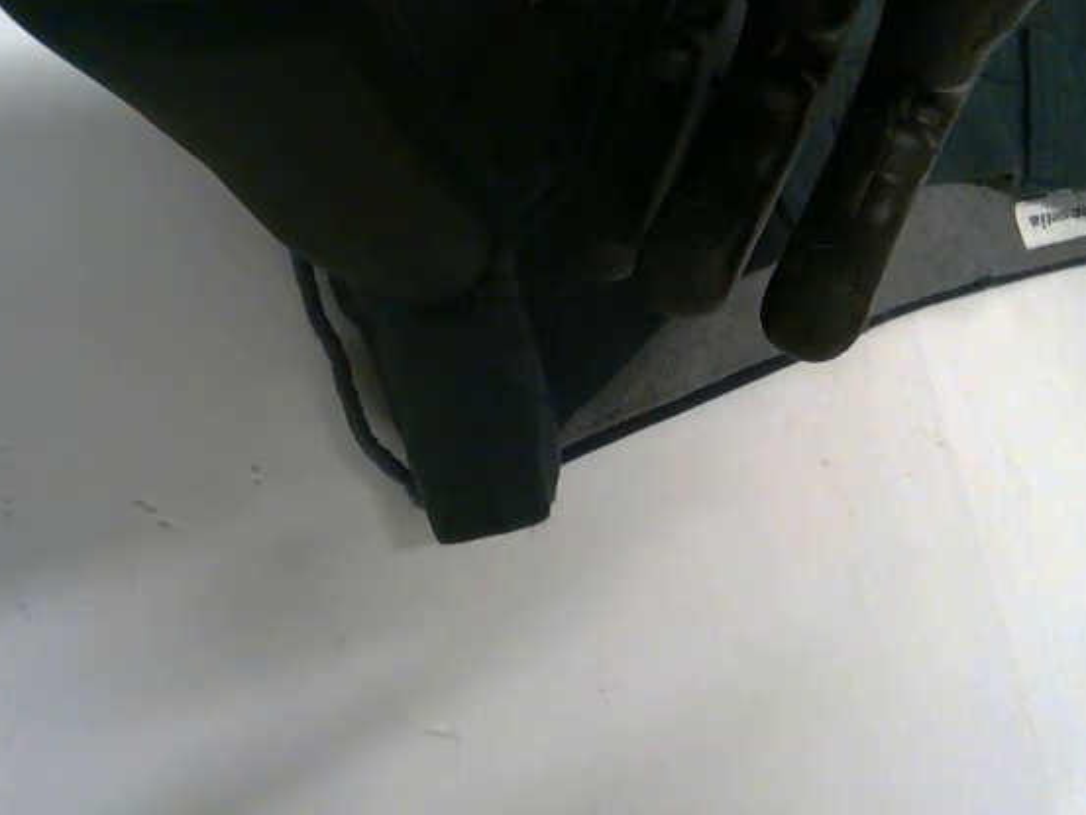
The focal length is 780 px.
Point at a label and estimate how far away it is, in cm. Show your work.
Position in the image: (1067, 220)
Edges: (1059, 191), (1070, 241)
Span in the image = sqrt((1070 - 1059)^2 + (241 - 191)^2) = 51 px
Actual span ≈ 1.9 cm
Distance from the camera = focal length * actual span / span in the image = 780 * 1.9 / 51 = 29.1 cm
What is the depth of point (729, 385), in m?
0.187
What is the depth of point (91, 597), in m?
0.116
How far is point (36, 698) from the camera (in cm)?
11.2
